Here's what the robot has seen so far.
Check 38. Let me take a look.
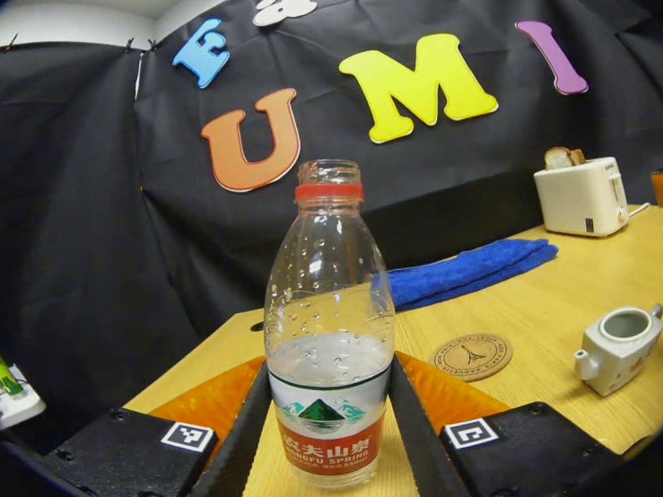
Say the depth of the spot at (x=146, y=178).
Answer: 69.2 cm.
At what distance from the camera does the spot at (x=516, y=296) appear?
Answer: 30.7 cm.
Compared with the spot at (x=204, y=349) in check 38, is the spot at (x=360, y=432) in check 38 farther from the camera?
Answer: No.
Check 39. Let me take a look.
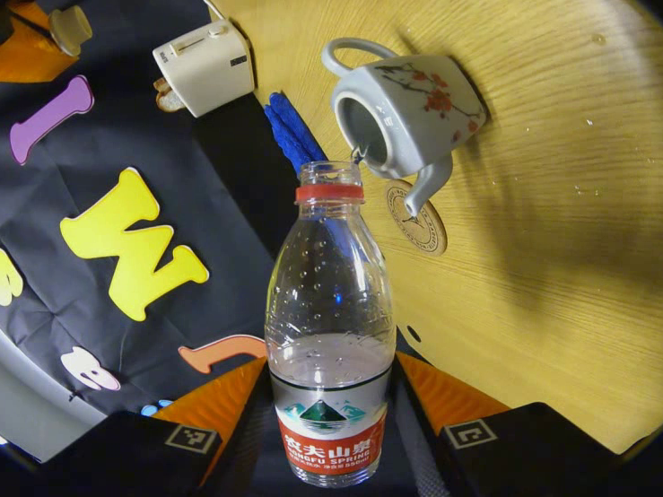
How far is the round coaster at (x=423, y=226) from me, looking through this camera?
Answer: 24.8 cm.
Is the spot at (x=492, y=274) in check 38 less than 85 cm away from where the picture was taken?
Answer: Yes.
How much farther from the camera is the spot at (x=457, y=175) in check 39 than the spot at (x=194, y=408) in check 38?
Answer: 8.2 cm.
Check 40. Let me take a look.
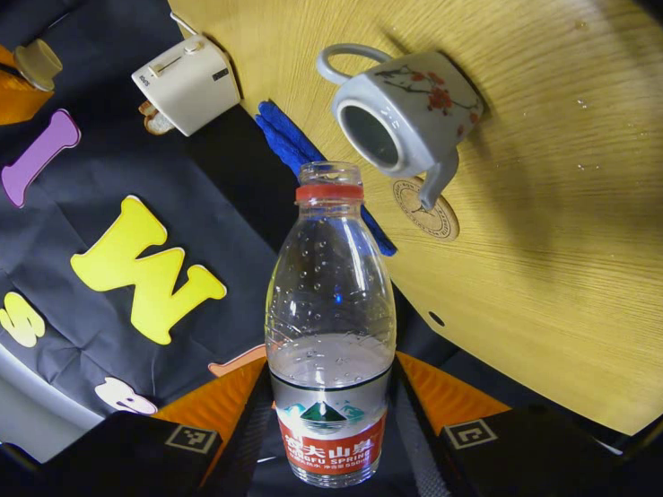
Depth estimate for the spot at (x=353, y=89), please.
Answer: 9.8 cm.
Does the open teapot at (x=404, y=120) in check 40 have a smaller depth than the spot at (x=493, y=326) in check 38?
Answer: Yes.
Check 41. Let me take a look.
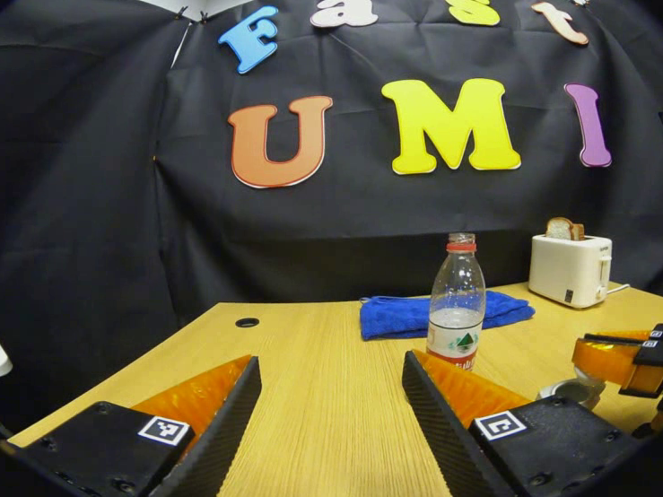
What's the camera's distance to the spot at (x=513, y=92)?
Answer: 53.0 cm.
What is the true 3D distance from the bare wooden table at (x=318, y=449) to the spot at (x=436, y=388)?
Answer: 17.2 cm.
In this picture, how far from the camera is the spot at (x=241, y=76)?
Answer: 68.1 cm.
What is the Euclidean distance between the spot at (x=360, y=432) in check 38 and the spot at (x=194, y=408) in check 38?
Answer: 6.7 cm.
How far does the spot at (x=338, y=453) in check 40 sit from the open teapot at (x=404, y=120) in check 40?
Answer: 15.2 cm.
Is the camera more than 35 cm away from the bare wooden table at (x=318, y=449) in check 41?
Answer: No.
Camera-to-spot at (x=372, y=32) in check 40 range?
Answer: 12.1 cm.
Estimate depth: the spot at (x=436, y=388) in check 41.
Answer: 10.5 cm.
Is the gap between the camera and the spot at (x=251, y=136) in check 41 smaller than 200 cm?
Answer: Yes.
